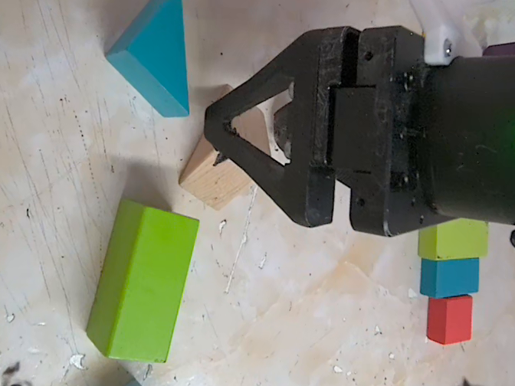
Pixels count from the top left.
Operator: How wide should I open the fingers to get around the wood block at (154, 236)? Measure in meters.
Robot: 0.04 meters
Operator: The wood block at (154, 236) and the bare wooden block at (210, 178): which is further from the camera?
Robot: the bare wooden block
